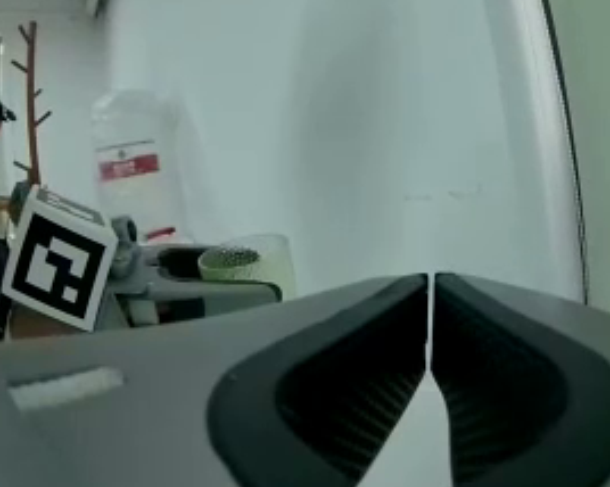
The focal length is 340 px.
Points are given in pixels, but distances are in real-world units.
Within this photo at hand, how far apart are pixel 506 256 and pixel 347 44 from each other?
0.363m

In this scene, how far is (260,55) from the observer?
0.646 meters

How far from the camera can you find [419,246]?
457mm

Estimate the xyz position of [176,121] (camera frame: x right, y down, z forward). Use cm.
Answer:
(-47.8, -39.9, 123.5)

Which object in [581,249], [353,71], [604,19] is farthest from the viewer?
[353,71]

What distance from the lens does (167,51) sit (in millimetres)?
1201

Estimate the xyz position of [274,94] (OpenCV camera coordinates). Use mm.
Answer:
(-71, -274, 638)

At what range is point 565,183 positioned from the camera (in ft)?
1.068

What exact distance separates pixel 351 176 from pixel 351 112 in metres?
0.098

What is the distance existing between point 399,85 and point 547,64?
0.190 metres

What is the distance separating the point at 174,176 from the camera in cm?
132.0

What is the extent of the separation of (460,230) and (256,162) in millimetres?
508

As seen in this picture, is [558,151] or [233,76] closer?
[558,151]

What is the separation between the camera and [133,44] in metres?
1.774

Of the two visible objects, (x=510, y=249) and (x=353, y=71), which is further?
(x=353, y=71)

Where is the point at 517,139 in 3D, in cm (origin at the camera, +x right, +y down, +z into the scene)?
(21.6, -9.7, 29.8)

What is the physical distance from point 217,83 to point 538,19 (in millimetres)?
785

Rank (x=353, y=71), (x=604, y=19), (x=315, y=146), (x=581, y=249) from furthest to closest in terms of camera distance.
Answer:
(x=315, y=146), (x=353, y=71), (x=581, y=249), (x=604, y=19)

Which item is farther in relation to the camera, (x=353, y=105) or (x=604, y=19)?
(x=353, y=105)

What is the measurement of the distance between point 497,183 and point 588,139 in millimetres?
144

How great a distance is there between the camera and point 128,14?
185.0 cm

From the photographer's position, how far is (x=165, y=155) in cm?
128.2

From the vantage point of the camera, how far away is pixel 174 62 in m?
1.147
